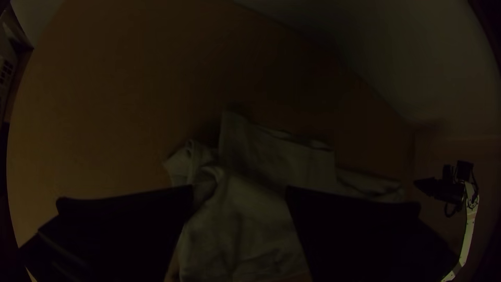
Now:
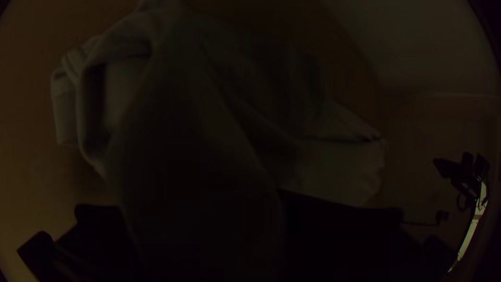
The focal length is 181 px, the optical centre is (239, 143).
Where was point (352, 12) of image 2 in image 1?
[380, 78]
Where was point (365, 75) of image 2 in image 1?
[386, 136]
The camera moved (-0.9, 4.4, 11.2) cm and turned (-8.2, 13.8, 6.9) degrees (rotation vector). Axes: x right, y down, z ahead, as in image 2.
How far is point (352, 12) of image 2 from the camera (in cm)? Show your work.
Same point in image 1: (380, 78)
Lens distortion: too large to triangulate
Depth by eye ~ 26.6 cm
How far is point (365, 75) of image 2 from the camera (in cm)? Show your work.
Same point in image 1: (386, 136)
Lens distortion: too large to triangulate
Depth by eye ~ 34.1 cm
